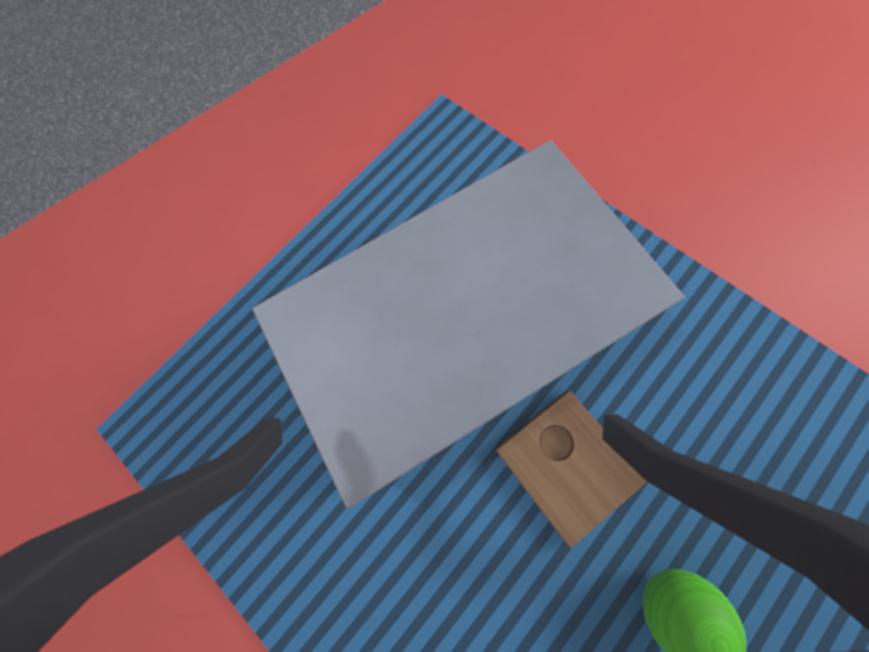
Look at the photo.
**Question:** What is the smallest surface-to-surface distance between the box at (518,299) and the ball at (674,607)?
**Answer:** About 0.112 m

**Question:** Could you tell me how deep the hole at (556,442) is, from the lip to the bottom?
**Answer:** About 0.006 m

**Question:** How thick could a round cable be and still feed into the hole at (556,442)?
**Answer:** About 0.020 m

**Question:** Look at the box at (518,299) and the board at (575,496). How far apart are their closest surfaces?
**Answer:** About 0.015 m

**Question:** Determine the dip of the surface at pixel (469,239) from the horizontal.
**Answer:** About 0 deg

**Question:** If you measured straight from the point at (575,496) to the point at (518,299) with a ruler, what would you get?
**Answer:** About 0.121 m

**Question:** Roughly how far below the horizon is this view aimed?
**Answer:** About 76 deg

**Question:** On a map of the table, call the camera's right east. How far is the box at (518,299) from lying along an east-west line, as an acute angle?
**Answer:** About 31 deg

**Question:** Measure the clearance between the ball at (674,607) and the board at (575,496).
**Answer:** About 0.032 m

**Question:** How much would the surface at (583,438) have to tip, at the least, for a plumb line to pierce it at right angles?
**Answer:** About 0 deg

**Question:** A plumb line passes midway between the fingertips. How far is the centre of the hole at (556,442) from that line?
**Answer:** About 0.064 m

